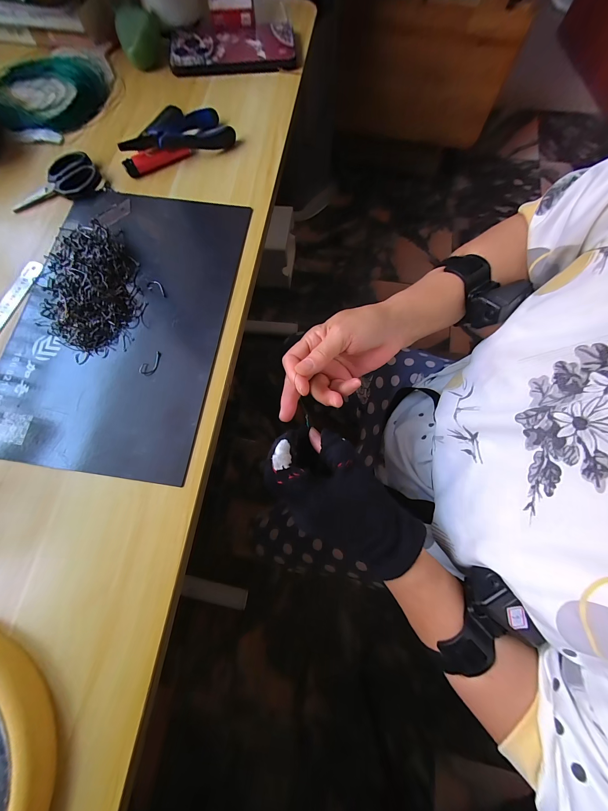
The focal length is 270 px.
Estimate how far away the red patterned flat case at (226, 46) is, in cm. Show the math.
Edges: (169, 51), (297, 45)
True span ≈ 17.2 cm
Span in pixels = √((297 − 169)² + (51 − 45)²) = 128 px
Distance = focal length × true span ÷ span in pixels = 270 × 17.2 ÷ 128 = 36.3 cm
